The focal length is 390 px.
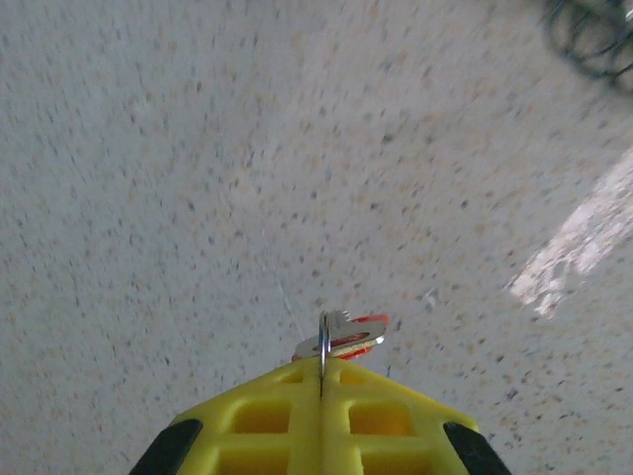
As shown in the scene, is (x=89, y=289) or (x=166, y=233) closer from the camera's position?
(x=166, y=233)

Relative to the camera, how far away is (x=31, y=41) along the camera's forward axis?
0.184 metres

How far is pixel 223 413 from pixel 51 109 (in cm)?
19.6

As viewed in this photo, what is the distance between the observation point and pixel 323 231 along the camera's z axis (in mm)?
170

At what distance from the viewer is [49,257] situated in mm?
217

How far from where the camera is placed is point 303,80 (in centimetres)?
15.6

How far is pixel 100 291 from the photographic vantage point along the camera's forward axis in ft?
0.702

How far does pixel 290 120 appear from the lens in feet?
0.530

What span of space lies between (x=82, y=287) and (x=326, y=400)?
7.84 inches

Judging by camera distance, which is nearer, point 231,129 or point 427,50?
point 427,50

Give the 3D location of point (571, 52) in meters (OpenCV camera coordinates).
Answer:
(0.087, -0.063, 0.130)

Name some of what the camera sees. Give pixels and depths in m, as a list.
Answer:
- held key (346, 336): 0.101 m

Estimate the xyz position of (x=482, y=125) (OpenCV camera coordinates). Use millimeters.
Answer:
(62, -42, 143)

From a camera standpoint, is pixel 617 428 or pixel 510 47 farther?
pixel 617 428

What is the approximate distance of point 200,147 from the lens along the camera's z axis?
0.175 meters

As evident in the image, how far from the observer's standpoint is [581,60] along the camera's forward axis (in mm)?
130

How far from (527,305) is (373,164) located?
3.34 inches

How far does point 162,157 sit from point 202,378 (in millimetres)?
119
